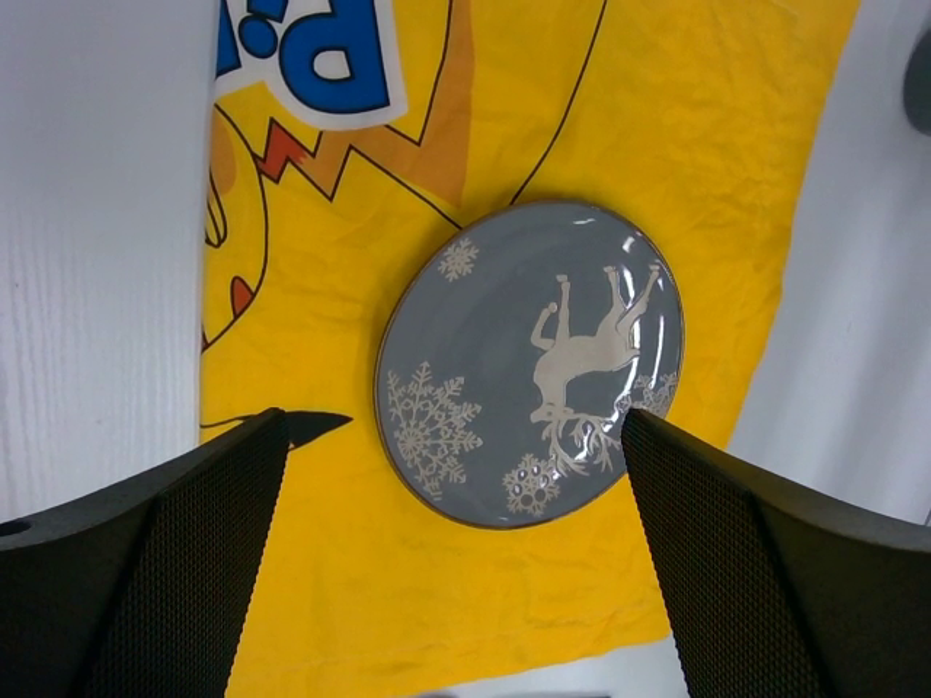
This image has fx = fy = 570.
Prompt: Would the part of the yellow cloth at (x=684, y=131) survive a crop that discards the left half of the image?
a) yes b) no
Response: a)

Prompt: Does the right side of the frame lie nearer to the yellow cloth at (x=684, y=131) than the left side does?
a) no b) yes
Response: b)

